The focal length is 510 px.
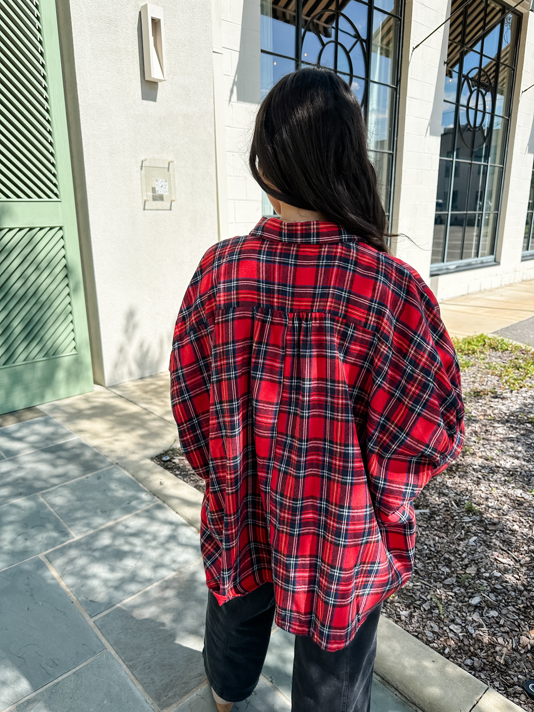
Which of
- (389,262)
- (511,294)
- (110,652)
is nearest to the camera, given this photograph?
(389,262)

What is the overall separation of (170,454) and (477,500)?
6.51ft

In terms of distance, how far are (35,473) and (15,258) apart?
178 centimetres

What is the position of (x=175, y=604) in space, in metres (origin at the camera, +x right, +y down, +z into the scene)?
(-0.39, 1.06, 2.17)

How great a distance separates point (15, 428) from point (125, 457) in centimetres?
107

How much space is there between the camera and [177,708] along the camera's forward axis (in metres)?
1.70

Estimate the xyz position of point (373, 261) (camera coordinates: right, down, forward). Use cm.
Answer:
(22, -20, 105)

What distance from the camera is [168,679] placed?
1.80 m

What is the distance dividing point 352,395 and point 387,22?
311 inches

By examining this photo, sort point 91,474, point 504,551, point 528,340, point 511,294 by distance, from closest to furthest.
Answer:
point 504,551
point 91,474
point 528,340
point 511,294

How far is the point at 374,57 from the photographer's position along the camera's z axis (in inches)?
279

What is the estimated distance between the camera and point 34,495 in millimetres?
2979

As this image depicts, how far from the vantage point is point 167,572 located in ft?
7.76

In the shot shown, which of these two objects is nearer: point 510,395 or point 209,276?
point 209,276

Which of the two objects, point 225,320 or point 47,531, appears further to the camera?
point 47,531

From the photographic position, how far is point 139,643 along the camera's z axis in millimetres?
1954

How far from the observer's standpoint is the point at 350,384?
1.10 m

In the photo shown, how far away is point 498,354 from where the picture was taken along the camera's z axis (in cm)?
588

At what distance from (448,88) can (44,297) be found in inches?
297

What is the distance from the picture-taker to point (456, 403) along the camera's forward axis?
3.76 ft

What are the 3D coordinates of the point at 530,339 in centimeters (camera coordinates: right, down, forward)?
(337, -21, 648)

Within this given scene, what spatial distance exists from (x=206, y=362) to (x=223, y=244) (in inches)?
12.1

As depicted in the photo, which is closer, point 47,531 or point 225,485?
point 225,485
